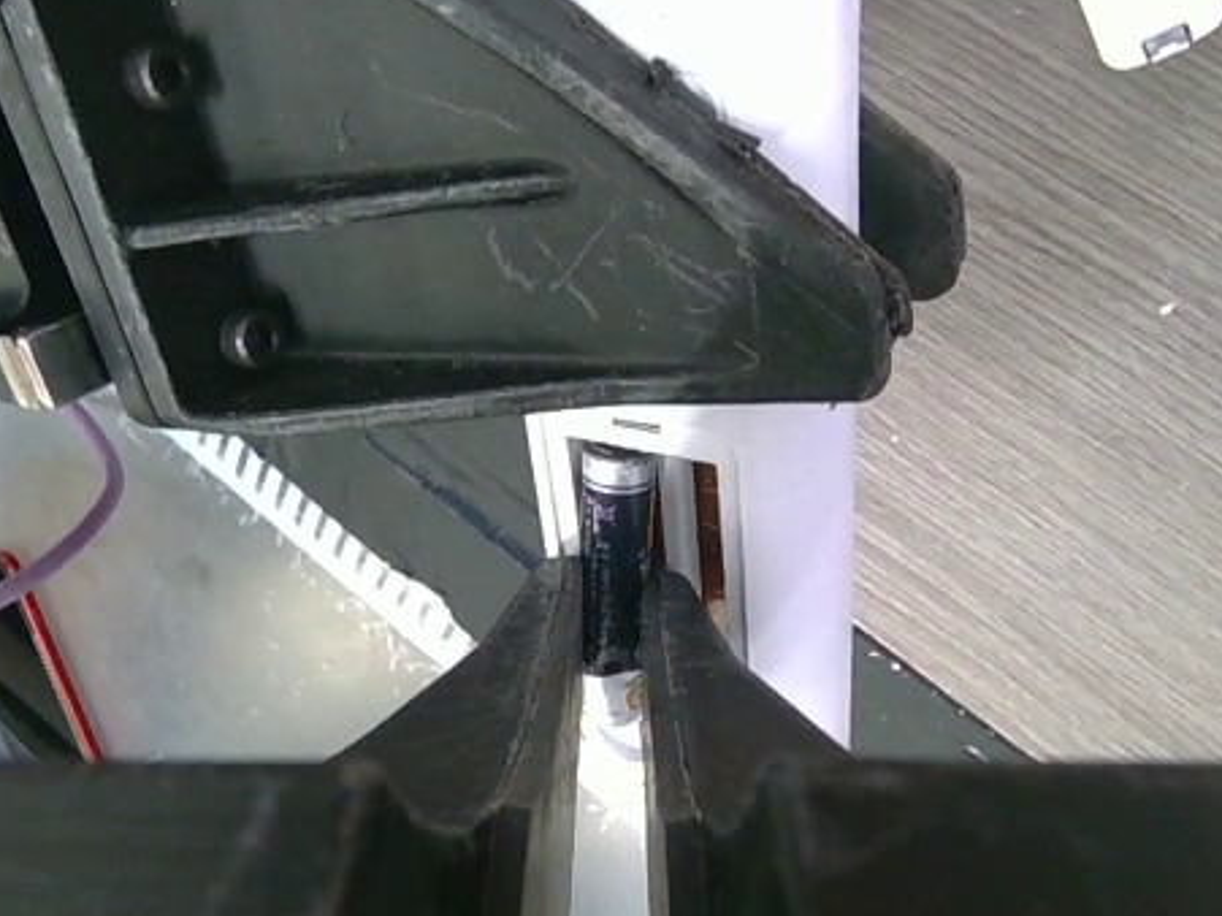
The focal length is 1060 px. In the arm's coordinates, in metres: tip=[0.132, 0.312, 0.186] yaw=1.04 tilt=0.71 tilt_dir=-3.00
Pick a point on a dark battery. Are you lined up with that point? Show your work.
Dark battery: pixel (621, 521)
Going straight down, the gripper lands at: (912, 345)
Error right in the image ≈ 0.006 m (measured parallel to the ground, though from here the point appears left of the landing spot)
Error up in the image ≈ 0.014 m (measured parallel to the ground, though from here the point appears below the landing spot)
Image right, in the arm's axes = (cos(yaw), sin(yaw)) = (cos(1.04), sin(1.04)) = (0.506, 0.862)
Image up, in the arm's axes = (-sin(yaw), cos(yaw)) = (-0.862, 0.506)
Move = error right * image right + error up * image up = 0.006 * (0.506, 0.862) + 0.014 * (-0.862, 0.506) = (-0.009, 0.012) m
New position = tip + move = (0.132, 0.312) + (-0.009, 0.012) = (0.123, 0.324) m
Length of the move = sqrt((-0.009)^2 + 0.012^2) = 0.015 m
Lined up (within 0.02 m)? 0.015 < 0.02, so yes
